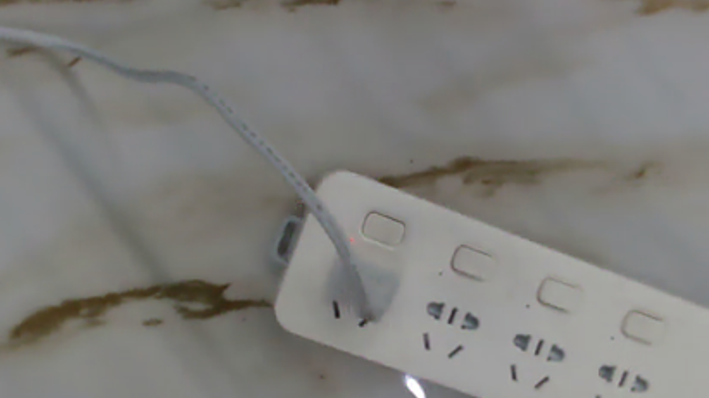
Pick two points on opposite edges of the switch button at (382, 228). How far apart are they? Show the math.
Actual size ~ 1.8 cm
Edges: (363, 222), (402, 236)
Size in the image = sqrt((402 - 363)**2 + (236 - 222)**2) = 41 px
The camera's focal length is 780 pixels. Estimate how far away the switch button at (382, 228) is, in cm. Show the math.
Distance from the camera = focal length * actual size / size in the image = 780 * 1.8 / 41 = 34.2 cm
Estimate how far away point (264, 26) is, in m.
0.35
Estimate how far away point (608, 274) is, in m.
0.35
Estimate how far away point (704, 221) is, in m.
0.38
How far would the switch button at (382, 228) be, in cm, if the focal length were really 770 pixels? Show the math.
Distance from the camera = focal length * actual size / size in the image = 770 * 1.8 / 41 = 33.8 cm
